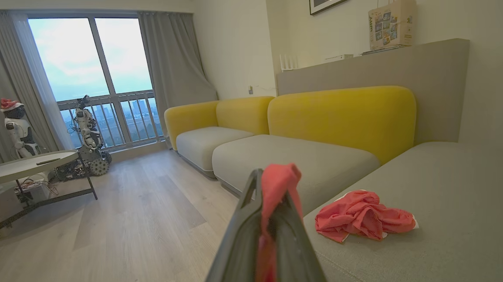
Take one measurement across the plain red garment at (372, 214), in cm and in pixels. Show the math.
Actual span ≈ 23.3 cm
Endpoints: (315, 218), (411, 213)
Span in the image = √((411 − 315)² + (218 − 213)²) = 96 px
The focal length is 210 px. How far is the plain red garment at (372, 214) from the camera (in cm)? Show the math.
Depth = focal length × actual span / span in the image = 210 × 23.3 / 96 = 51.0 cm
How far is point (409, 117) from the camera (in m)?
1.15
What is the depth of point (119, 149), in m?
3.23
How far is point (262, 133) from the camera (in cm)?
210.6
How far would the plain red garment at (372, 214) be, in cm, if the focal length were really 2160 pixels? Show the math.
Depth = focal length × actual span / span in the image = 2160 × 23.3 / 96 = 524.2 cm
